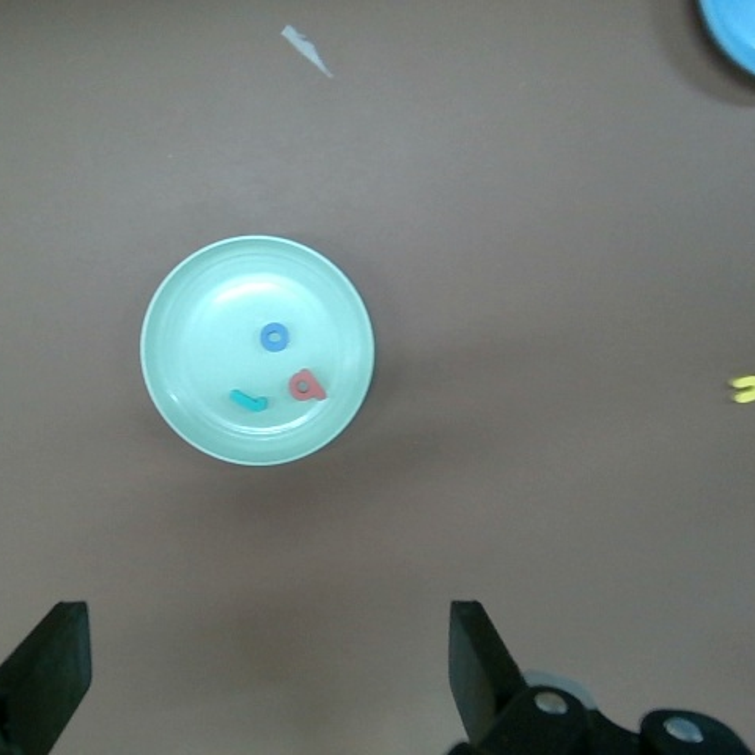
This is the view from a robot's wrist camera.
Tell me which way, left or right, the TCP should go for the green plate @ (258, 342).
To grasp the green plate @ (258, 342), the jaws have to slide left.
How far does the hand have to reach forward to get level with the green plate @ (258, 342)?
Moving straight along its axis, the tool tip reaches the level of the green plate @ (258, 342) after 38.0 centimetres.
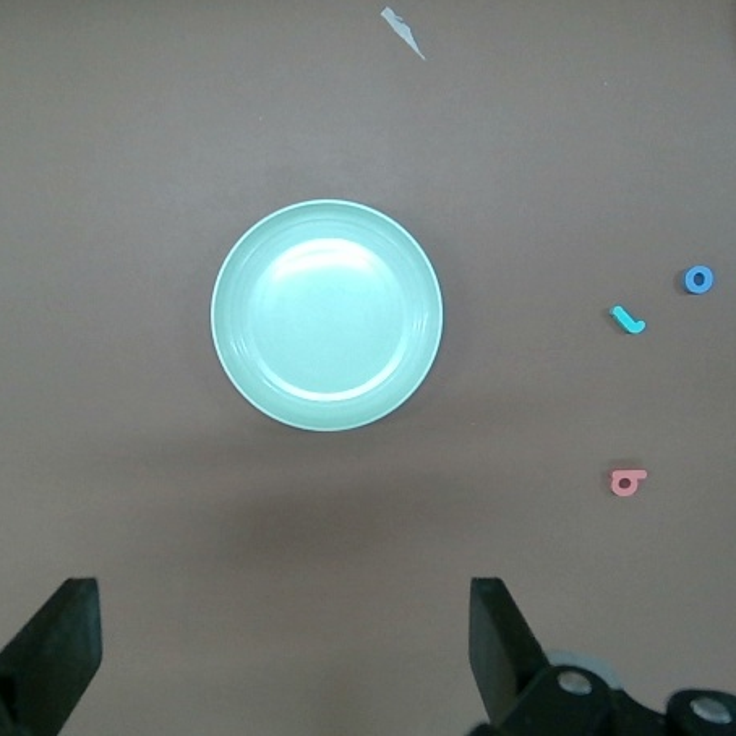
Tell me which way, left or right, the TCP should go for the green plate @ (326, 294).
To grasp the green plate @ (326, 294), the jaws have to slide right.
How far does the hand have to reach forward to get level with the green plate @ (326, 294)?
Moving straight along its axis, the tool tip reaches the level of the green plate @ (326, 294) after 39.8 centimetres.
